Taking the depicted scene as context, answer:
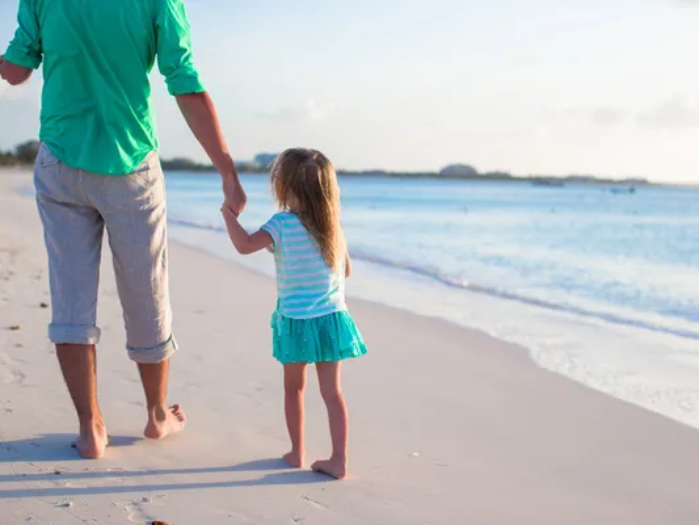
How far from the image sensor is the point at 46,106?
110 inches

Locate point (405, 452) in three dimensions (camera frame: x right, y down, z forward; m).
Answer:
(0.24, 0.80, 3.27)

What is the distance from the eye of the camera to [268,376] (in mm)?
4321

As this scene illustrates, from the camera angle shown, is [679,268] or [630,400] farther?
[679,268]

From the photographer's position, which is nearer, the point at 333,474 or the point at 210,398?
the point at 333,474

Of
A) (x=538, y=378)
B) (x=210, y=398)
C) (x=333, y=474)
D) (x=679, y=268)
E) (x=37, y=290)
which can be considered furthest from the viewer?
(x=679, y=268)

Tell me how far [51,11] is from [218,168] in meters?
0.78

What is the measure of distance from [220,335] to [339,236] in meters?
2.42

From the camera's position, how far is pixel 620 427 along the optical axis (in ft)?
12.6

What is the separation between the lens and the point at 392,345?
17.5ft

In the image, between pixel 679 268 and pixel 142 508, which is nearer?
pixel 142 508

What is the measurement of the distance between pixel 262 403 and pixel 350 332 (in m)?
1.04

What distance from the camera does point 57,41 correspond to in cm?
273

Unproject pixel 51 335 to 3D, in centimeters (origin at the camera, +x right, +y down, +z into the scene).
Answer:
(-107, 26, 281)

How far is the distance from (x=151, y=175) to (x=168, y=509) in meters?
1.19

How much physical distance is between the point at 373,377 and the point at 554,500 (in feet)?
5.61

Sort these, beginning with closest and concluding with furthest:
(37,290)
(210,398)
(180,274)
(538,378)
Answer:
(210,398)
(538,378)
(37,290)
(180,274)

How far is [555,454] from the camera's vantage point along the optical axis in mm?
3383

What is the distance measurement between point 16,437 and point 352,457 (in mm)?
1326

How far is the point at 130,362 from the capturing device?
4.30 m

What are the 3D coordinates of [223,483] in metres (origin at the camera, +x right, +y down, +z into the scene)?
(-0.45, 0.79, 2.79)

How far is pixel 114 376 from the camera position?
4069 millimetres

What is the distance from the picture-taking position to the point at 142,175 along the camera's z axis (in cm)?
284
